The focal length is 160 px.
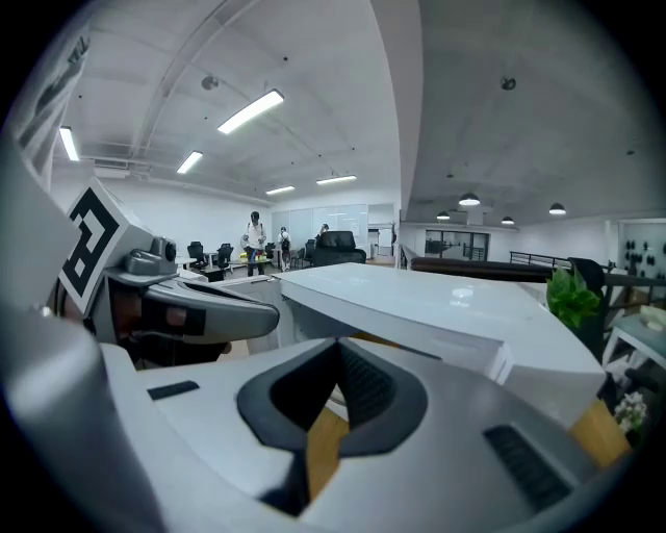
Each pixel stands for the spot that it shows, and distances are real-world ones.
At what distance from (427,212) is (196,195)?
741.5 cm

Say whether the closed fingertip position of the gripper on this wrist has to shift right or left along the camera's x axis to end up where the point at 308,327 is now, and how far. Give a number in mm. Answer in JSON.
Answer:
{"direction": "left", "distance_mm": 62}

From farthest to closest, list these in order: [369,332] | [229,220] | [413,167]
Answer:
[229,220], [413,167], [369,332]

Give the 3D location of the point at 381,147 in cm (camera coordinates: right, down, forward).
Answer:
(111.0, -283.0, 333.1)

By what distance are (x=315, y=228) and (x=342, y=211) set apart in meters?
1.07

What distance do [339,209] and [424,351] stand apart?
5.16 m

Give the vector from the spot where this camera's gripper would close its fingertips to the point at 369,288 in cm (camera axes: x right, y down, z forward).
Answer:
(5.5, -1.2, 11.7)

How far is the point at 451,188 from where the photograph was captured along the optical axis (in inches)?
156.50

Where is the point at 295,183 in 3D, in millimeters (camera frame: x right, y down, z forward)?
(-1528, -2820, 5296)

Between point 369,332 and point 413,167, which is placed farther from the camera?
point 413,167

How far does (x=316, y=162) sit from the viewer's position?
13.899 ft

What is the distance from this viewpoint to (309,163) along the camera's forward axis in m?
4.27

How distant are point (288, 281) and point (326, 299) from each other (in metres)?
0.09

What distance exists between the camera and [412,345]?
131 mm

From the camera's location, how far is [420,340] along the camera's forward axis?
126mm

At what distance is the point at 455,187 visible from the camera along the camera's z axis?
3847 mm

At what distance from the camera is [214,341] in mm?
87

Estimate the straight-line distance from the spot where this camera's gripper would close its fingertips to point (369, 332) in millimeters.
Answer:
77

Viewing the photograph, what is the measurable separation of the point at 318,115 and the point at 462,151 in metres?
2.99

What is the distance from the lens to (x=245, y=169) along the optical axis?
416.7 centimetres

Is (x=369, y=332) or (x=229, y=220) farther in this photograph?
(x=229, y=220)

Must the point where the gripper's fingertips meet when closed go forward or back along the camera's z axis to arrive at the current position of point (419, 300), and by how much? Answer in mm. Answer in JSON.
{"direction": "forward", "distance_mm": 72}

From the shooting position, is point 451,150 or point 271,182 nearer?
point 451,150

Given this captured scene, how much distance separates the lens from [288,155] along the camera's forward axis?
148.30 inches

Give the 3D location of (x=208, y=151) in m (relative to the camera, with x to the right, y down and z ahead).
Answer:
(-3.279, -2.800, 2.840)

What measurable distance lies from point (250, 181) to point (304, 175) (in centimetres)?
195.0

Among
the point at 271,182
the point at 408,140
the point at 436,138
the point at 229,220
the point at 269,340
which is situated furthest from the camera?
the point at 271,182
